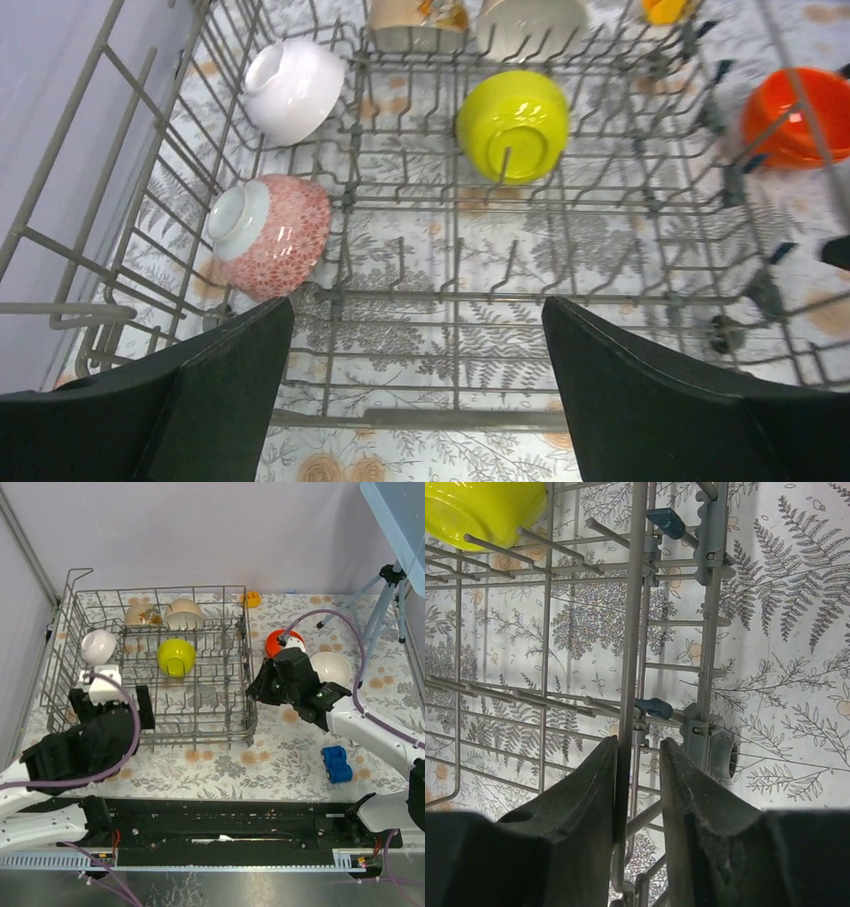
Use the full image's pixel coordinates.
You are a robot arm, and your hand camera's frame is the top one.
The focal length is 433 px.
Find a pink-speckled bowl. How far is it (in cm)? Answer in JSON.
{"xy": [270, 234], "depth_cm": 32.8}
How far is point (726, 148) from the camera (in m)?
0.504
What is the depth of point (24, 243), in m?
0.414
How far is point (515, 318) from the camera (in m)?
0.421
